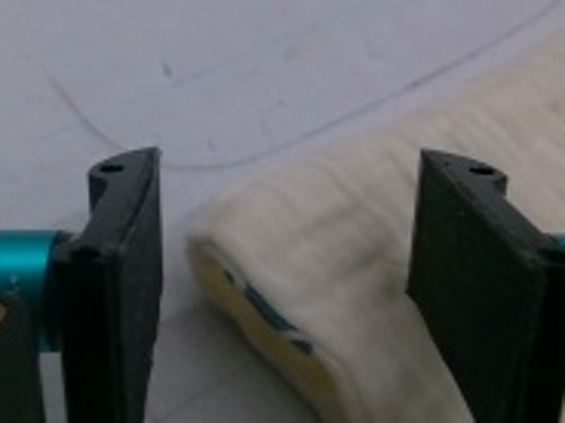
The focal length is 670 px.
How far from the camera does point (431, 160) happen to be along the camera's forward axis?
97 mm

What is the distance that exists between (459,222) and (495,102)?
7.8 cm

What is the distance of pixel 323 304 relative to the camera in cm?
10.0

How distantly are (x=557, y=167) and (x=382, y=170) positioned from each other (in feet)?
0.166

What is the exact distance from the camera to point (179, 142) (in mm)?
132

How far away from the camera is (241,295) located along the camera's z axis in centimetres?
11.2

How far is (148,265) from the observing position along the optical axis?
0.281 ft

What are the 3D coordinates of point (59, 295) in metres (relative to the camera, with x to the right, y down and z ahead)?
(-0.024, 0.009, 0.069)

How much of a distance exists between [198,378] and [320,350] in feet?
0.067

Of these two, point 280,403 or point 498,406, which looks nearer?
point 498,406

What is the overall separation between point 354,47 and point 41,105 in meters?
0.073

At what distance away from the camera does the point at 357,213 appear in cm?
11.1

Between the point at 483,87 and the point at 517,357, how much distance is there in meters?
0.097

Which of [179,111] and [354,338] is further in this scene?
[179,111]

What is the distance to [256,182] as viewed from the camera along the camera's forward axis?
4.81 inches

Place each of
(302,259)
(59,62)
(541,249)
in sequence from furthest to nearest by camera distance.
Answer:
1. (59,62)
2. (302,259)
3. (541,249)

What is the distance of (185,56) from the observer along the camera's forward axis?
0.474 feet

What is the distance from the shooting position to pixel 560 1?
0.183 meters

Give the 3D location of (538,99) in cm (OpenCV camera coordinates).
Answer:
(6.0, -2.7, 16.1)

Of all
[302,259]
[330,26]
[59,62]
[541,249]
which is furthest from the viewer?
[330,26]

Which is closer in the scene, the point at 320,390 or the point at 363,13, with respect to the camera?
the point at 320,390

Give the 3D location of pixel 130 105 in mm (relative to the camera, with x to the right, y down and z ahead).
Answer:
(-31, -22, 134)

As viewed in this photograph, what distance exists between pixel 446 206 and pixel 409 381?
1.02 inches
